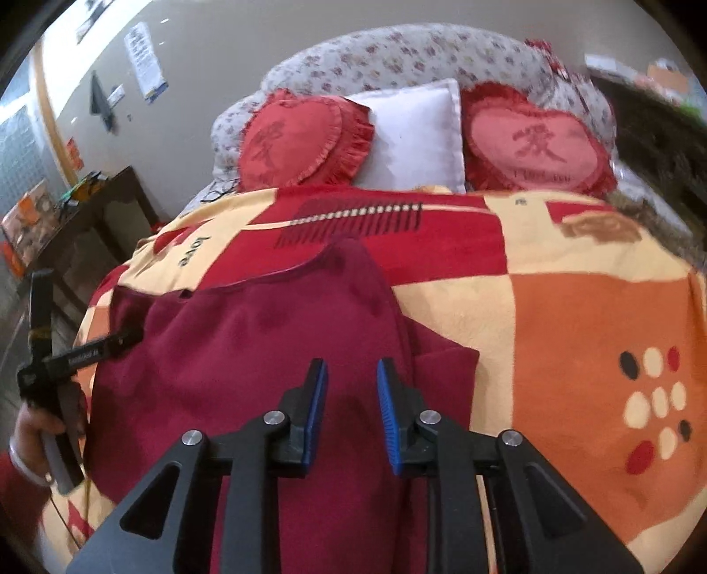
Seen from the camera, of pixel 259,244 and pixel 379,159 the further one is pixel 379,159.
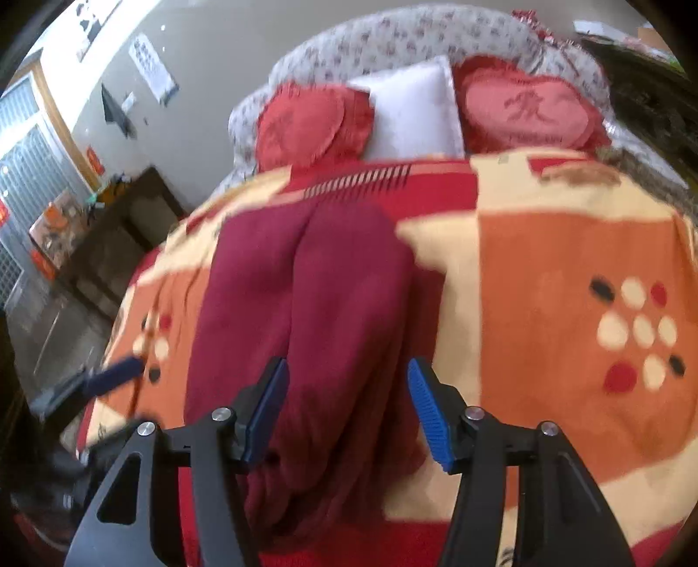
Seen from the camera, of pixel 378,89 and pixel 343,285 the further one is pixel 378,89.
